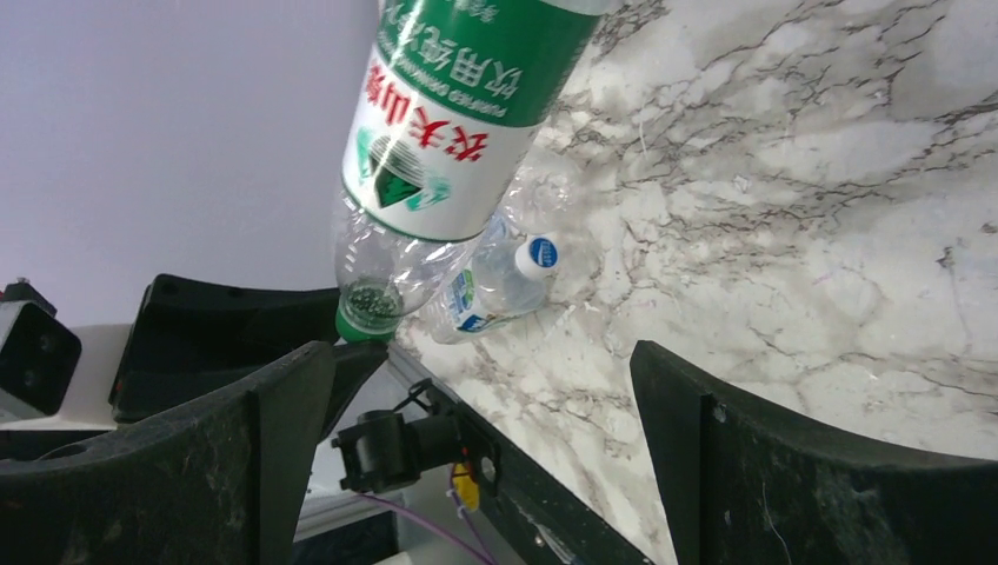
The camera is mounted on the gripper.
If a photographer sorted just the bottle at (459,93) and the white cap at (538,252) into near and far layers, would the white cap at (538,252) go in the foreground or the background? -> the background
If the camera fired its flash, would the bottle at (459,93) catch more of that light than the white cap at (538,252)? -> yes
